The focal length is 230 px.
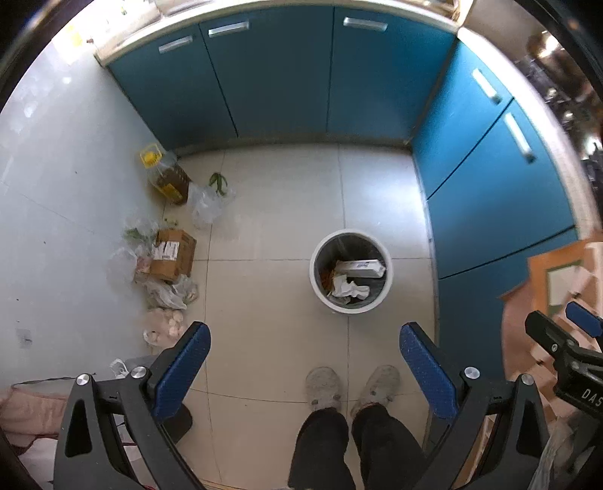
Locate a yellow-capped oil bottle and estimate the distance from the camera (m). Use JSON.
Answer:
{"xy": [166, 174], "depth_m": 0.831}

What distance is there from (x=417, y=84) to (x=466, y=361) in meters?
0.98

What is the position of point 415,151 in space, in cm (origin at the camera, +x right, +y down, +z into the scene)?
(53.3, -47.4, 89.0)

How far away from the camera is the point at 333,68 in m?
0.59

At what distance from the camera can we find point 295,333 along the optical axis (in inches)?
33.25

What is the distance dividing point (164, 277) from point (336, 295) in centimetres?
66.3

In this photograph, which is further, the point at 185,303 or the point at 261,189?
the point at 261,189

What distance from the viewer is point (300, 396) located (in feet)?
2.56

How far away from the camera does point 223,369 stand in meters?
0.82

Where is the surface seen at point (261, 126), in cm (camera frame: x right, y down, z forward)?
(-17.4, -57.2, 90.3)

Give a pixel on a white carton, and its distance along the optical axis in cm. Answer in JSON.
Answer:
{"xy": [359, 268], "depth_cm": 70.4}

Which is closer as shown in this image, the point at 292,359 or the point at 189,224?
the point at 292,359

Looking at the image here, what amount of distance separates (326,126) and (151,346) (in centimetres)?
125.3

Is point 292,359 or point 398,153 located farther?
point 398,153

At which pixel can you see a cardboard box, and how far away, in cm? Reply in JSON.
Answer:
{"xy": [171, 255], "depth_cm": 80.8}

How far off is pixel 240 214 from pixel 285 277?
0.35m

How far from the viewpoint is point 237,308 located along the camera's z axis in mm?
879

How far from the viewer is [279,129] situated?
929mm

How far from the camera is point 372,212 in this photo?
94.5 centimetres

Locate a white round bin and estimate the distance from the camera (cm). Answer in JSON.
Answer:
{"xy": [315, 280], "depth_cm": 65.3}

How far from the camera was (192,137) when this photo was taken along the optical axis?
93.3cm
